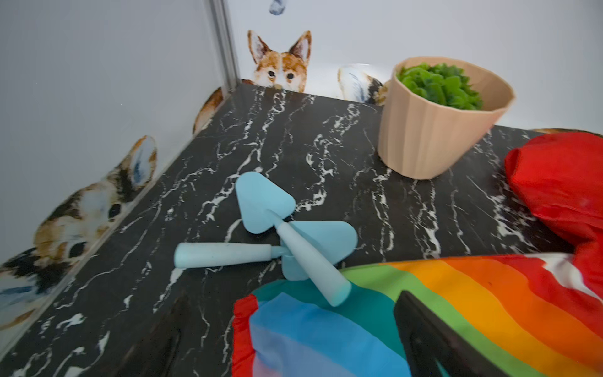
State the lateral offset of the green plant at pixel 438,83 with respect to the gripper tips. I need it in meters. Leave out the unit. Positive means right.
0.167

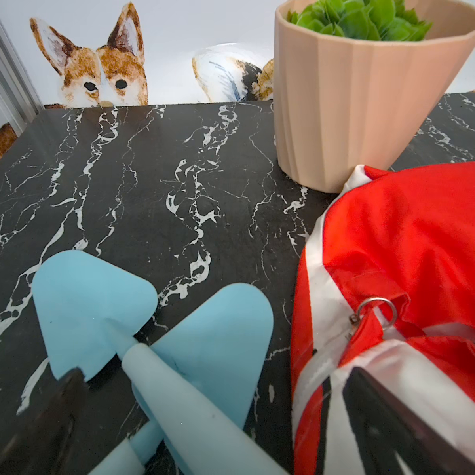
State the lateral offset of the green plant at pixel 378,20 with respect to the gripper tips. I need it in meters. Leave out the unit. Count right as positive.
0.102

